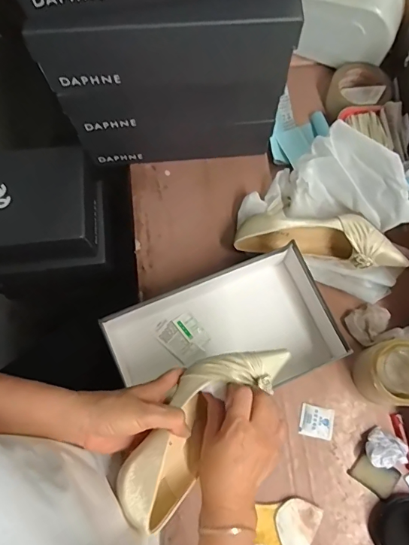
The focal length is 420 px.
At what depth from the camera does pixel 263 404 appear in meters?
0.423

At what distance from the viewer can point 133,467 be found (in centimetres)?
38.3

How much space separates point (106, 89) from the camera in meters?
0.551

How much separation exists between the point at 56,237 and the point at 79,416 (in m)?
0.342

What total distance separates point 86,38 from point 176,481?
48.2cm

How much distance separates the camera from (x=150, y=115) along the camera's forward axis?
2.011ft

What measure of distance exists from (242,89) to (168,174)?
20.5 centimetres

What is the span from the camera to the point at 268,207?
2.229 ft

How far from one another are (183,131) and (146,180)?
0.372ft

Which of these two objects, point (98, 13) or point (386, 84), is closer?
point (98, 13)

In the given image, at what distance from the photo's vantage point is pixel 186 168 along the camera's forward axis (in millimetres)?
723

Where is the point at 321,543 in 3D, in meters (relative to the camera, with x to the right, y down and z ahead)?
(0.160, 0.371, 0.553)

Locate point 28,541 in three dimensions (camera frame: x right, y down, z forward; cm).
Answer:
(-10.3, 15.8, 23.5)

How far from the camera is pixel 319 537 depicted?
1.826 feet

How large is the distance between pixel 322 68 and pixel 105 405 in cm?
71.1

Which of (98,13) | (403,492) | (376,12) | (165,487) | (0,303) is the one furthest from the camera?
(0,303)

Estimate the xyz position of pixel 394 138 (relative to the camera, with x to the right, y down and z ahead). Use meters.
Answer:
(0.293, -0.205, 0.667)

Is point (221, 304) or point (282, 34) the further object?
point (221, 304)

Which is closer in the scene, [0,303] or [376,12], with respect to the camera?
[376,12]

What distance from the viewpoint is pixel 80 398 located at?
38.3 cm

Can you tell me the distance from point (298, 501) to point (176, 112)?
1.864ft

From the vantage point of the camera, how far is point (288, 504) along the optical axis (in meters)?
0.558

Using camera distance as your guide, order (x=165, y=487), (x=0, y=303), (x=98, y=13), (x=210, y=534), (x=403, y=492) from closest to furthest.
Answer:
(x=210, y=534), (x=165, y=487), (x=98, y=13), (x=403, y=492), (x=0, y=303)
